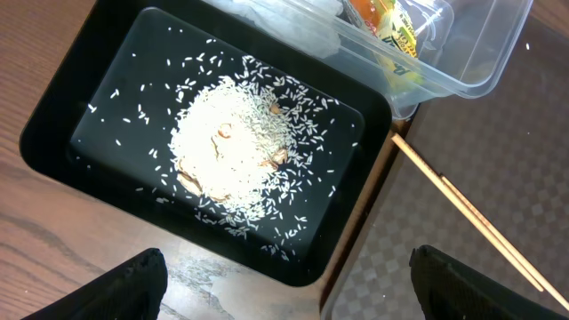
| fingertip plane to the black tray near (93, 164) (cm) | 16.7 |
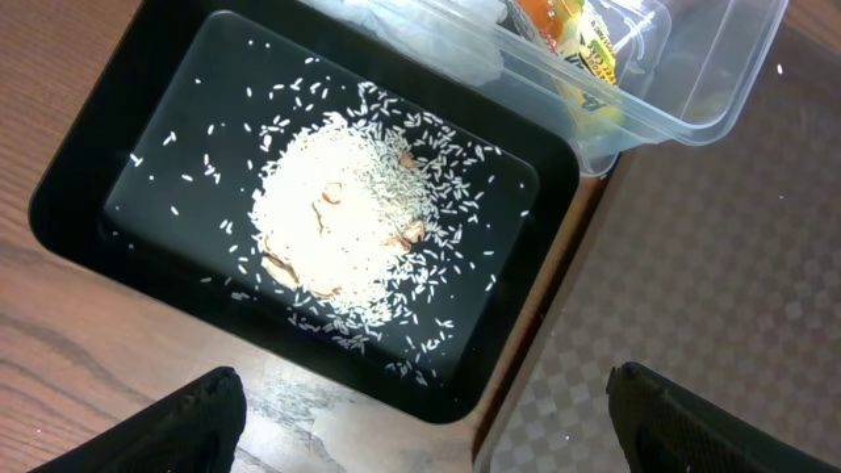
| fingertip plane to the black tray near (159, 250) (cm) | 16.6 |
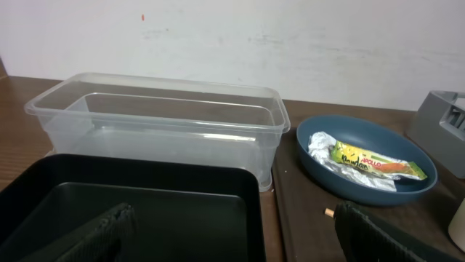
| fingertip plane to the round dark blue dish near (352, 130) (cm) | 32.7 |
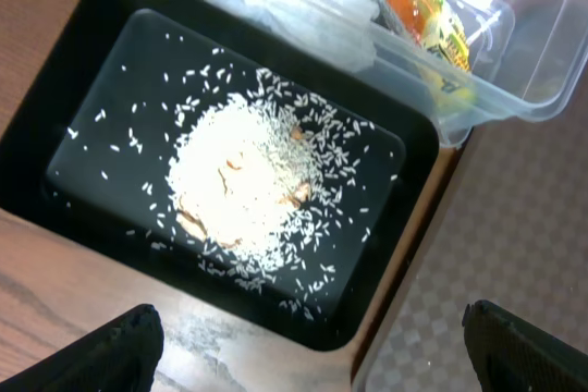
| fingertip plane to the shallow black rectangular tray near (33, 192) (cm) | 16.4 |
